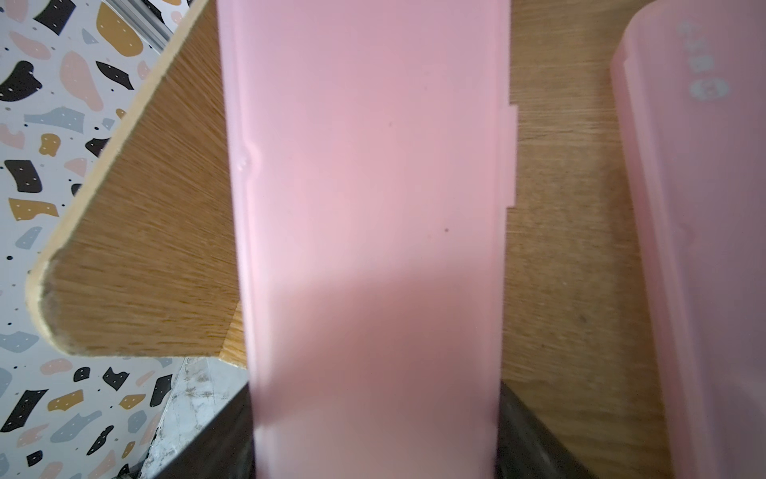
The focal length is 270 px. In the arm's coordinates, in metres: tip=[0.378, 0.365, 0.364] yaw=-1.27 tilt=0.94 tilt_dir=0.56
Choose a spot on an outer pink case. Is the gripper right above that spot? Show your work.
Outer pink case: pixel (371, 117)
Where the gripper would land: (397, 388)
Error right in the image ≈ 0.018 m, after correcting for the viewing angle (in raw pixels, the point is left of the landing spot)
Error up in the image ≈ 0.055 m
Image right, in the arm's axes = (cos(yaw), sin(yaw)) = (cos(-1.27), sin(-1.27)) = (0.296, -0.955)
Image up, in the arm's axes = (-sin(yaw), cos(yaw)) = (0.955, 0.296)
Move = error right · image right + error up · image up = 0.018 · (0.296, -0.955) + 0.055 · (0.955, 0.296) = (0.058, -0.001) m
Target = tip + move = (0.378, 0.365) + (0.058, -0.001) = (0.436, 0.364) m
Length of the move = √(0.058² + (-0.001)²) = 0.058 m
Lined up (within 0.02 m)? 0.058 ≥ 0.02, so no
